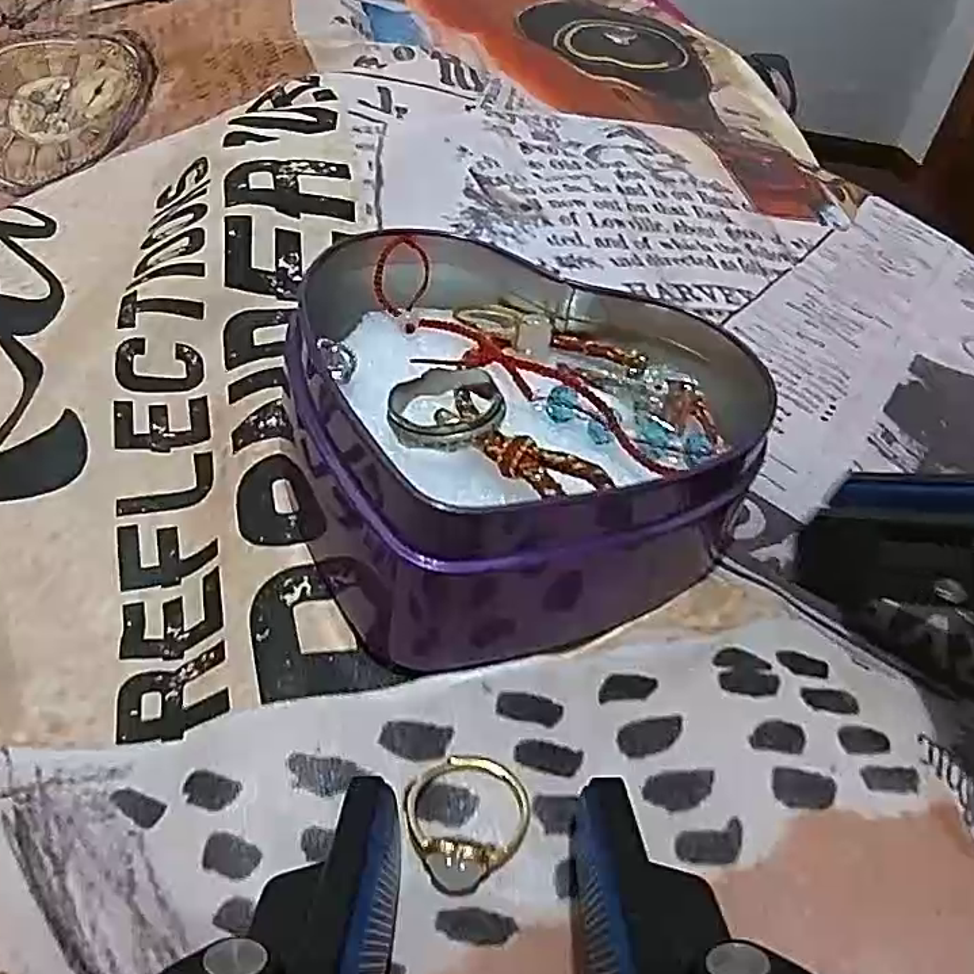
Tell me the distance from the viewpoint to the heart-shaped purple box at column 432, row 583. About 0.126 m from the camera.
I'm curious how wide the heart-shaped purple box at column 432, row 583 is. Around 0.087 m across.
